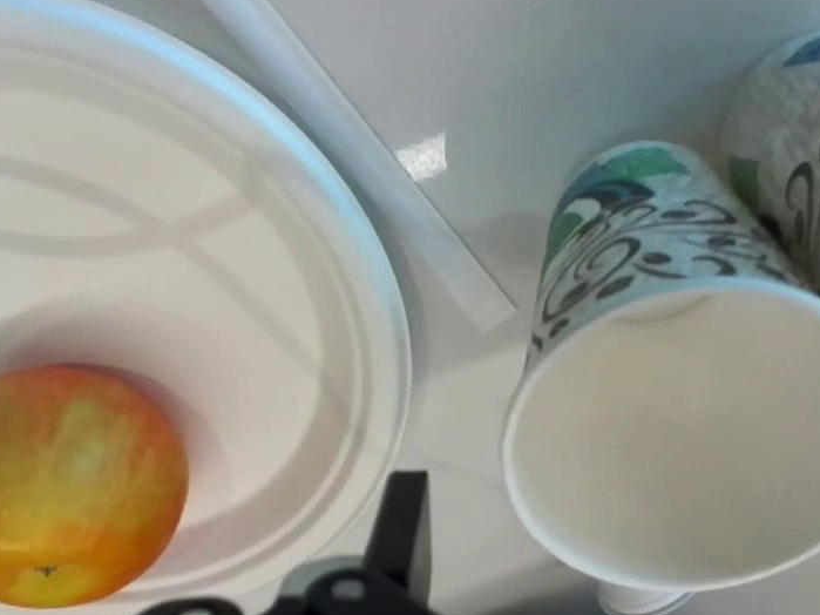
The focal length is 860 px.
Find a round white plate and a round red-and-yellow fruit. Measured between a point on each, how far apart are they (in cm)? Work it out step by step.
Round white plate: pixel (239, 232), depth ≈ 26.7 cm
Round red-and-yellow fruit: pixel (49, 485), depth ≈ 24.9 cm
Gap in the image plane ≈ 9.1 cm
Depth gap = 26.7 - 24.9 = 1.8 cm
Straight-line distance = √(gap in the image plane² + depth gap²) = √(9.1² + 1.8²) = 9.3 cm
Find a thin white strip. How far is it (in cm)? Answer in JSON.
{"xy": [347, 137], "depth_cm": 25.6}
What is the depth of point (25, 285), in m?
0.270
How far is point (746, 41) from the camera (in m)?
0.253
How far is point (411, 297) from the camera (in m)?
0.287
